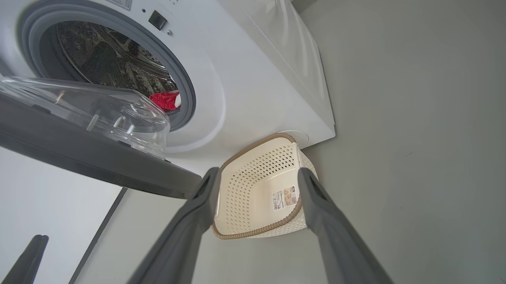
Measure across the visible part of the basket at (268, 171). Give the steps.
Real span ≈ 25.9 cm
Opposite edges: (258, 237), (274, 134)
Span in pixels = sqrt((274 - 258)^2 + (237 - 134)^2) = 104 px
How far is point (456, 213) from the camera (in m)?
0.326
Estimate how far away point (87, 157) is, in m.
0.197
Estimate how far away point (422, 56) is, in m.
0.475
